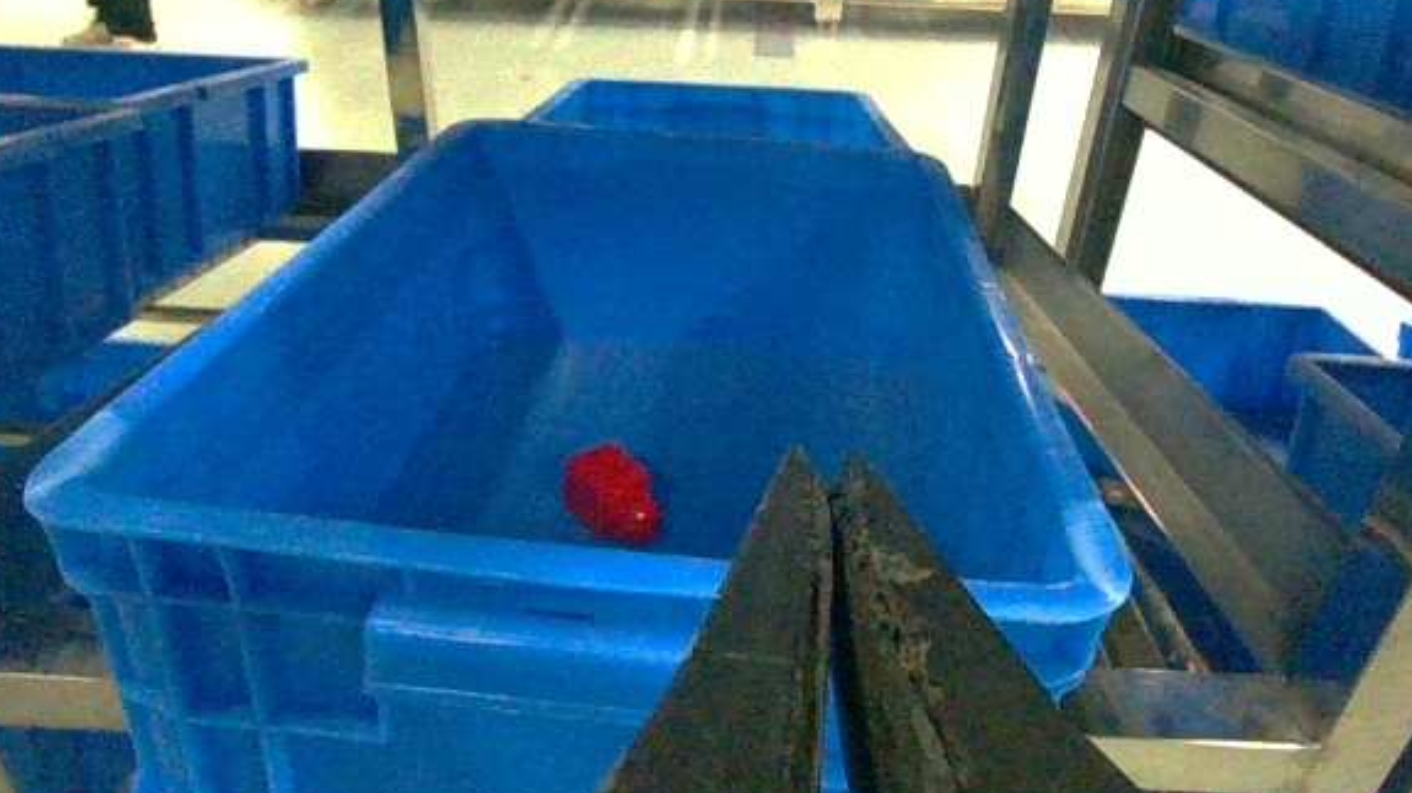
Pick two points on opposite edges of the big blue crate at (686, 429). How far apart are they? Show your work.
Physical span: about 34.0 cm
Endpoints: (82, 591), (1022, 340)
Span in pixels = sqrt((1022 - 82)^2 + (591 - 340)^2) = 973 px
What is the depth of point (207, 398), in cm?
35.8
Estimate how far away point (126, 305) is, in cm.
78.0
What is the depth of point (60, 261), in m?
0.69
